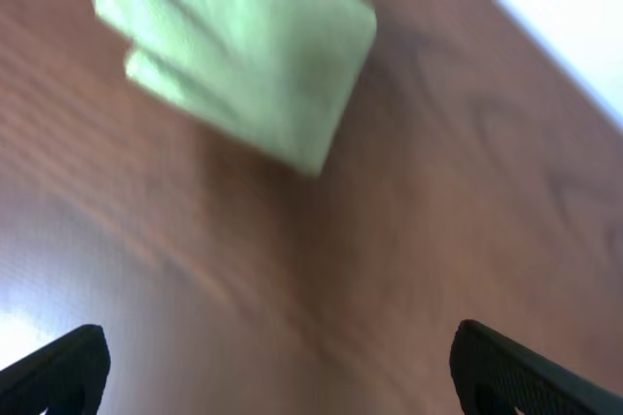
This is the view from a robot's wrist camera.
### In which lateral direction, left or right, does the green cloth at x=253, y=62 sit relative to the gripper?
Left.

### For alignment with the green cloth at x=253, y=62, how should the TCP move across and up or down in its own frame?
Left by 0.014 m, up by 0.047 m.

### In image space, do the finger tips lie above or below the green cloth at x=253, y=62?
Below.

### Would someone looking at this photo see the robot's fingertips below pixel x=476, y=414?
No.

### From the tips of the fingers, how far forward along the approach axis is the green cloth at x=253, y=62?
0.219 m.

